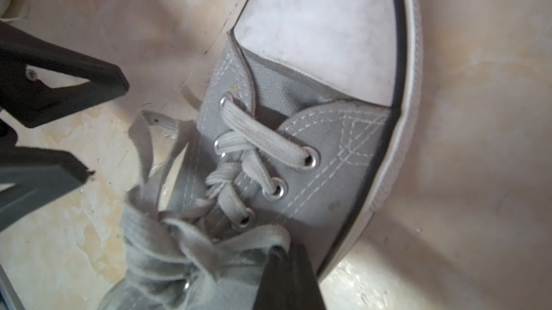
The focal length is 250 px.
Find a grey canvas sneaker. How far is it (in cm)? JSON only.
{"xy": [294, 145], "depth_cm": 9.0}
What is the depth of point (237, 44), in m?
0.103
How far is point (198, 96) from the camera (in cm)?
16.1
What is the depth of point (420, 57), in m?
0.092
